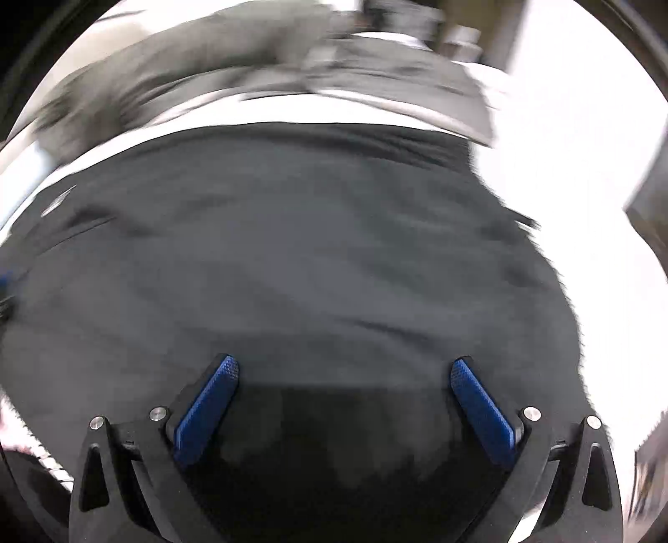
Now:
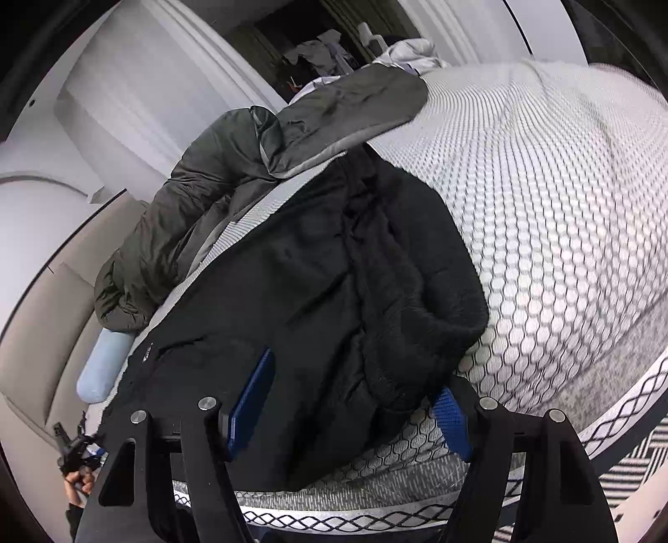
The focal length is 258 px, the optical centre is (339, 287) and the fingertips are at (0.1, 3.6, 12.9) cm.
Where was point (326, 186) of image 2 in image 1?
[426, 149]
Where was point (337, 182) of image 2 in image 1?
[446, 158]
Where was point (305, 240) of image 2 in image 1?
[405, 200]
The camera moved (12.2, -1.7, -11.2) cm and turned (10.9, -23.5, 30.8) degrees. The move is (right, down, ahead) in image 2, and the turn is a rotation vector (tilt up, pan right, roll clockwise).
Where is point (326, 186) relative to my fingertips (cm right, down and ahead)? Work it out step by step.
In image 1: (426, 149)
Lens distortion: significant, but it mostly cancels in the depth
Corrected for the turn = (426, 149) rotated by (-10.9, 23.5, -30.8) degrees = (461, 133)
Parallax in x = 461 − 326 = 135 px
Pixels from centre = 461 − 339 = 122 px
Depth = (focal length × move right − pixels from centre × move ahead) / parallax = (258 × 12.2 − 122 × (-11.2)) / 135 = (3147.6 − (-1366.4)) / 135 = 4514 / 135 = 33.4 cm
Right of the camera ≈ -1.8 cm
Down from the camera ≈ -13.9 cm
Offset = (right, down, depth) − fingertips = (-1.8, -13.9, 33.4) − (0.1, 3.6, 12.9) = (-1.9, -17.5, 20.5) cm
If I closed now, would that point be between the fingertips? no
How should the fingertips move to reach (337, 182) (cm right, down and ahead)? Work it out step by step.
In image 1: (446, 158)
Lens distortion: significant, but it mostly cancels in the depth
Corrected for the turn = (446, 158) rotated by (-10.9, 23.5, -30.8) degrees = (487, 124)
Parallax in x = 487 − 337 = 150 px
Pixels from centre = 487 − 339 = 148 px
Depth = (focal length × move right − pixels from centre × move ahead) / parallax = (258 × 12.2 − 148 × (-11.2)) / 150 = (3147.6 − (-1657.6)) / 150 = 4805.2 / 150 = 32.0 cm
Right of the camera ≈ -0.3 cm
Down from the camera ≈ -13.9 cm
Offset = (right, down, depth) − fingertips = (-0.3, -13.9, 32.0) − (0.1, 3.6, 12.9) = (-0.4, -17.5, 19.1) cm
If I closed now, would that point be between the fingertips? no
